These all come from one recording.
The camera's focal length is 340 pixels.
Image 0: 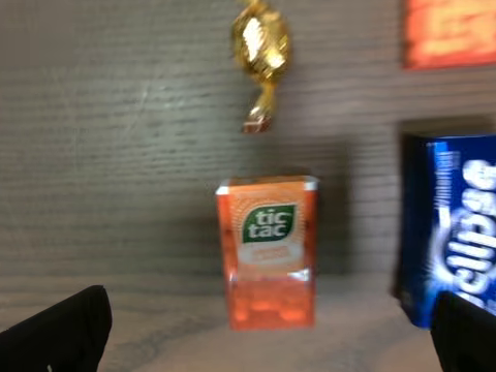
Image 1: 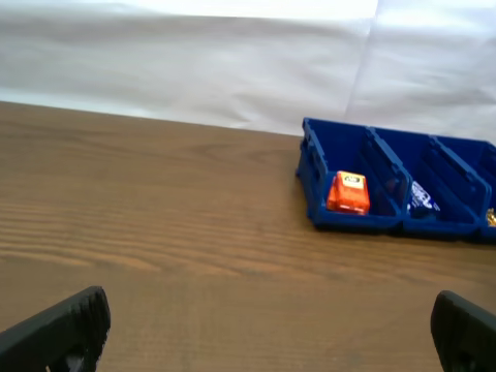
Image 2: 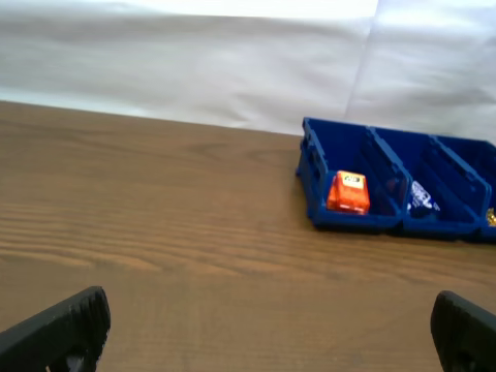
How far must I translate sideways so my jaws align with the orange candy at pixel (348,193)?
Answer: 8.1 cm right
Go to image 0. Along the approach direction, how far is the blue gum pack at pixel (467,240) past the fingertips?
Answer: about 3.8 cm
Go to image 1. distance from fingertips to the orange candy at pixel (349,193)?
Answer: about 31.1 cm
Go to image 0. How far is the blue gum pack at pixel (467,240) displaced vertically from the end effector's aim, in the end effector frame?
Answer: 0.1 cm up
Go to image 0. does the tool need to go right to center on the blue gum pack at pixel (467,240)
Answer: yes
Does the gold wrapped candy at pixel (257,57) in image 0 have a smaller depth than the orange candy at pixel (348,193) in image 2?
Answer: yes
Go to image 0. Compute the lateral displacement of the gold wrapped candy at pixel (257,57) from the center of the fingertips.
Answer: 0.6 cm left
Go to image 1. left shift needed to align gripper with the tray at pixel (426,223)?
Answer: no
